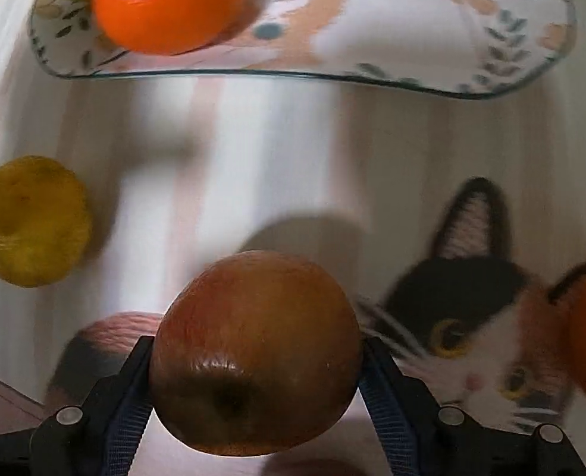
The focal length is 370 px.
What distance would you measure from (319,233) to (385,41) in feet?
0.278

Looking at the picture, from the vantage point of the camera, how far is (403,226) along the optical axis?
138 millimetres

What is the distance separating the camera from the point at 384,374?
0.089 m

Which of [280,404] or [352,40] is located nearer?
[280,404]

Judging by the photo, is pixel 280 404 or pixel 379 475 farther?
pixel 379 475

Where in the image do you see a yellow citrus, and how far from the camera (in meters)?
(33, 220), 0.116 meters

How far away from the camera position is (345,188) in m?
0.142

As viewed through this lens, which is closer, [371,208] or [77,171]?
[371,208]

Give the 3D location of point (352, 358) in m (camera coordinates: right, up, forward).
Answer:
(0.016, -0.032, 0.094)

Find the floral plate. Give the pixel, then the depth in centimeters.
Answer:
(439,41), 12.9 centimeters

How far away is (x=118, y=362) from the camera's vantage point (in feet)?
0.502

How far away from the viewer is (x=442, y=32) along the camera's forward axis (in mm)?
130

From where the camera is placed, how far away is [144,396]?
3.47 inches

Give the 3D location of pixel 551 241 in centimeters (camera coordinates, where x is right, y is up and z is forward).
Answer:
(11.0, -0.1, 12.8)

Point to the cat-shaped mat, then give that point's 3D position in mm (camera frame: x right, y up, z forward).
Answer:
(470, 337), at (72, -39, 131)

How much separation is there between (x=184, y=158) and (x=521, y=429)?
19.4cm

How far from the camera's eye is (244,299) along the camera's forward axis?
0.280 feet

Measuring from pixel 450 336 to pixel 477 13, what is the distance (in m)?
0.140

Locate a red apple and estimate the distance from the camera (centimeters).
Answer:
(255,350), 7.9 centimeters

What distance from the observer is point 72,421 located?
62 millimetres

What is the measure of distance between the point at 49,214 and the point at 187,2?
0.096m
